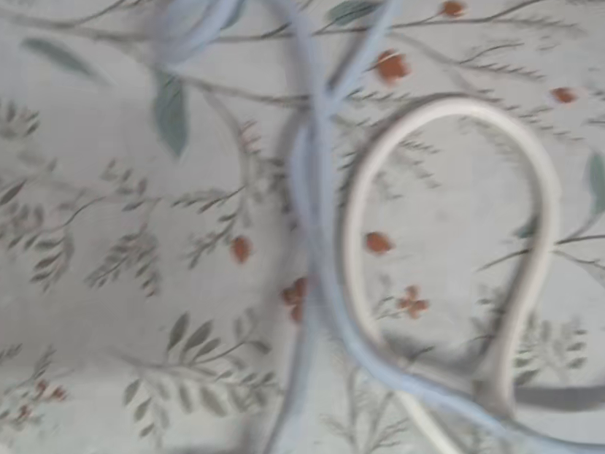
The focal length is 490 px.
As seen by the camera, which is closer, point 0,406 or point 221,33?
point 0,406

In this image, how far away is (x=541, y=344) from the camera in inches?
8.19

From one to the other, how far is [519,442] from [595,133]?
0.127 m

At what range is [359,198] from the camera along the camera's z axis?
204mm

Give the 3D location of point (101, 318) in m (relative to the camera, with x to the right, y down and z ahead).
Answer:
(-0.076, 0.032, 0.173)

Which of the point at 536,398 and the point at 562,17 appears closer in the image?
the point at 536,398

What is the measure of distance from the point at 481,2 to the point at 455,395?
0.160 m

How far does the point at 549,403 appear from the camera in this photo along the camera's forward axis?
0.203 metres

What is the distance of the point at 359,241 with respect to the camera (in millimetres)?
201

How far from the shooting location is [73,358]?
0.549ft

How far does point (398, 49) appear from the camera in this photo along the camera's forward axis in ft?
0.737

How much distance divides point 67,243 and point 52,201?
0.055ft

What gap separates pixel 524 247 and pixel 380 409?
0.087 meters

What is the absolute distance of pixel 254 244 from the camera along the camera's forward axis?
192mm

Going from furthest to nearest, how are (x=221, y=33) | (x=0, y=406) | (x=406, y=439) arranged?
(x=221, y=33), (x=406, y=439), (x=0, y=406)

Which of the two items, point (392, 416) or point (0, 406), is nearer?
point (0, 406)

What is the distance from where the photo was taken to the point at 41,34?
192mm

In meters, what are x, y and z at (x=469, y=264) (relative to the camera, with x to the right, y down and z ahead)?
(0.065, 0.015, 0.209)

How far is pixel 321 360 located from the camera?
188 millimetres

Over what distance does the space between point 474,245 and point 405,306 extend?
0.125ft

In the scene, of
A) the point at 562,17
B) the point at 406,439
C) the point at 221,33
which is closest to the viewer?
the point at 406,439

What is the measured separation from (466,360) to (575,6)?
158 millimetres

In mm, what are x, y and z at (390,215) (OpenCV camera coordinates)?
(34, -4, 207)
